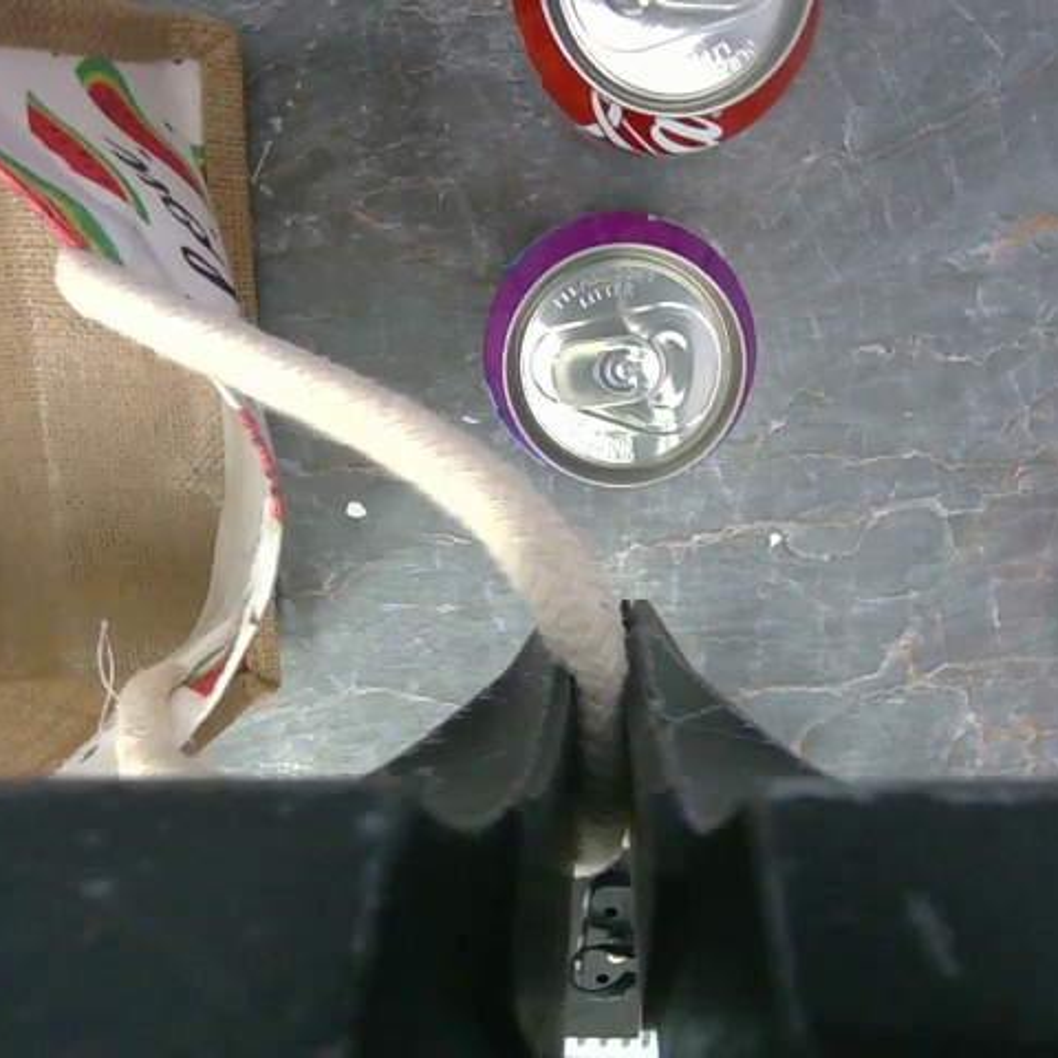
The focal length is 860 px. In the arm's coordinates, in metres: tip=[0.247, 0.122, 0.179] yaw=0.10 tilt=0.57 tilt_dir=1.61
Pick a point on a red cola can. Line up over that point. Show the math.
Red cola can: at (666, 62)
Where the gripper would land: (601, 628)
Offset right in the image: about 0.015 m
Offset up in the image: about 0.097 m
Image right, in the arm's axes = (cos(yaw), sin(yaw)) = (cos(0.10), sin(0.10)) = (0.995, 0.100)
Image up, in the arm's axes = (-sin(yaw), cos(yaw)) = (-0.100, 0.995)
Move = offset right * image right + offset up * image up = 0.015 * (0.995, 0.100) + 0.097 * (-0.100, 0.995) = (0.005, 0.098) m
New position = tip + move = (0.247, 0.122) + (0.005, 0.098) = (0.252, 0.220) m
Length of the move = sqrt(0.005^2 + 0.098^2) = 0.098 m
Lined up already (within 0.02 m)? 0.098 >= 0.02, so no
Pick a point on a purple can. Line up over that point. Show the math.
Purple can: at (620, 347)
Where the gripper would land: (601, 628)
Offset right in the image: about 0.006 m
Offset up in the image: about 0.042 m
Image right, in the arm's axes = (cos(yaw), sin(yaw)) = (cos(0.10), sin(0.10)) = (0.995, 0.100)
Image up, in the arm's axes = (-sin(yaw), cos(yaw)) = (-0.100, 0.995)
Move = offset right * image right + offset up * image up = 0.006 * (0.995, 0.100) + 0.042 * (-0.100, 0.995) = (0.002, 0.042) m
New position = tip + move = (0.247, 0.122) + (0.002, 0.042) = (0.249, 0.164) m
Length of the move = sqrt(0.002^2 + 0.042^2) = 0.042 m
Lined up already (within 0.02 m)? 0.042 >= 0.02, so no
